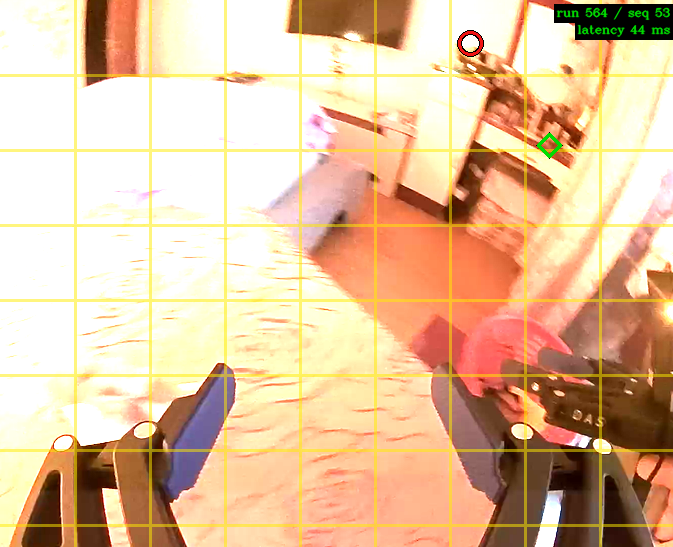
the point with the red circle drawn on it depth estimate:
128.9 cm
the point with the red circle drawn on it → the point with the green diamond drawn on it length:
75.6 cm
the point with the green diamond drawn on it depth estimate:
114.3 cm
